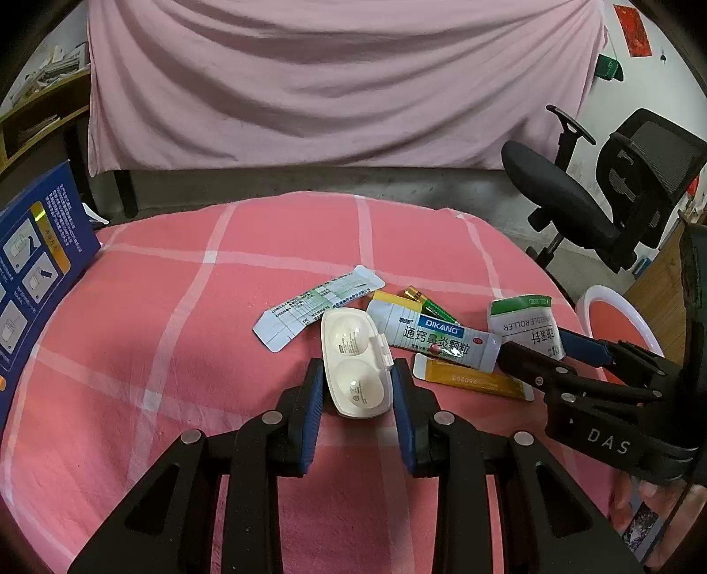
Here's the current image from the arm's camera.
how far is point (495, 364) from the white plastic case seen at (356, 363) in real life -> around 3.4 in
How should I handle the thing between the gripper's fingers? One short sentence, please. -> Hold it gently by its sides so the thin plastic isn't crushed.
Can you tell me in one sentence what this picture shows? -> Black gripper fingers are holding a small white plastic case over a table with a pink checked cloth, with several small packets and tubes lying beyond it and an office chair in the background.
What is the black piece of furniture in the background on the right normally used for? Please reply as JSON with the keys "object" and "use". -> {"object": "office chair", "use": "sitting on, usually while working at a desk"}
